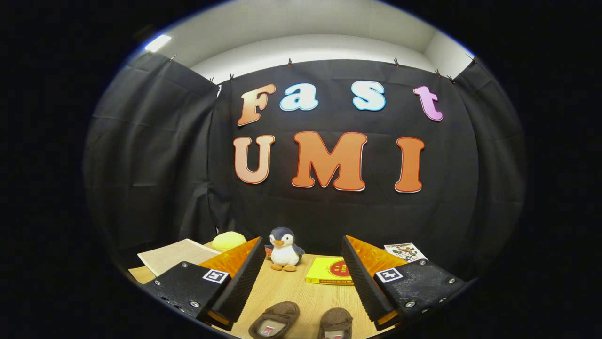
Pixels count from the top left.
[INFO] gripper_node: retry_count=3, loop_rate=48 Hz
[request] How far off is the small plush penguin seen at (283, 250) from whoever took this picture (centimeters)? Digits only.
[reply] 54
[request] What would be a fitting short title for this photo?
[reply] Tabletop scene with a robot gripper
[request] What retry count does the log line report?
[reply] 3 retries
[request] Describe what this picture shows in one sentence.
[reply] A fisheye view shows two gripper fingers over a wooden table holding a plush penguin, a pair of brown shoes and a yellow item, with large letters on a black curtain behind.
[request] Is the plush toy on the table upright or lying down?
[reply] The plush toy is sitting upright.
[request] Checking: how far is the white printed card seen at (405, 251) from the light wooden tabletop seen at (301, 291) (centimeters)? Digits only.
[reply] 45
